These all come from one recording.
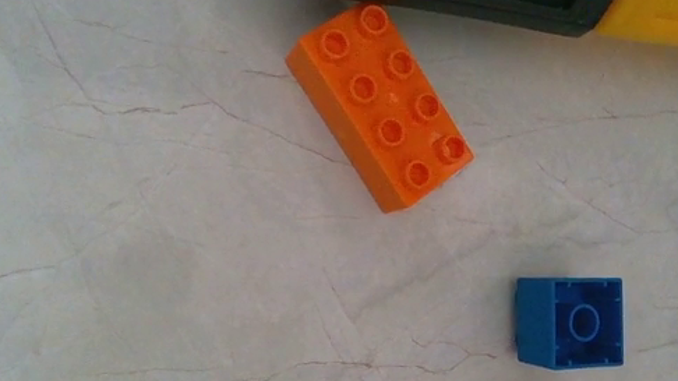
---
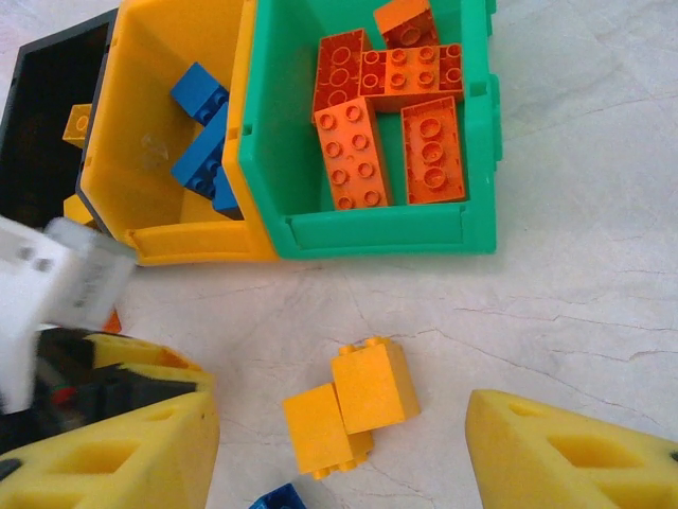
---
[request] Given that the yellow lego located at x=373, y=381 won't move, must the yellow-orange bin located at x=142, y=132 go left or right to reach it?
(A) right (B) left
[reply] (A) right
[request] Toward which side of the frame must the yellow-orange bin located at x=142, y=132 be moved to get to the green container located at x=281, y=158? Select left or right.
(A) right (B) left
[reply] (A) right
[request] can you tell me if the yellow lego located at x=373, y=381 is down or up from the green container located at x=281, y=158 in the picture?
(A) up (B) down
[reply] (B) down
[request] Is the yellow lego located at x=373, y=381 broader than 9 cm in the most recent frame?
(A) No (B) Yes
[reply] (A) No
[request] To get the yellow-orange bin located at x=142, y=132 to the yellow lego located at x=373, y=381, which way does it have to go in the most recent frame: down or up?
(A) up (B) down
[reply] (B) down
